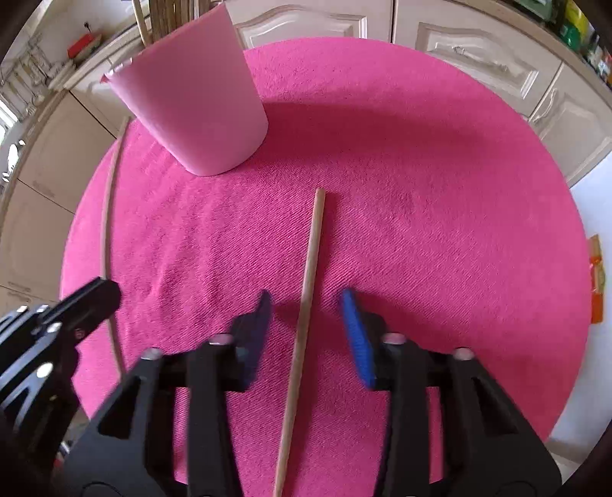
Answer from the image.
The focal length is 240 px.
How much is the distance from the spot located at (108, 229) to the cup located at (195, 99) (mm)? A rough figure will do. -> 164
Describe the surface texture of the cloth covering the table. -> Fine woven fabric with slight wrinkles
Quick one: depth of the spot at pixel (255, 159) (mm)? A rough figure will do. -> 164
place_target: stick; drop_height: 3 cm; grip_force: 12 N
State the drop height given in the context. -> 3 cm
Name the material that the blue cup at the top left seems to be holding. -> The cup is pink rather than blue, and it holds thin sticks that look wooden.
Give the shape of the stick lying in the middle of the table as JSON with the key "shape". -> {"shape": "long, thin and straight"}
Can you tell how far the cup located at (195, 99) is from the camera (mm)? A rough figure will do. -> 102
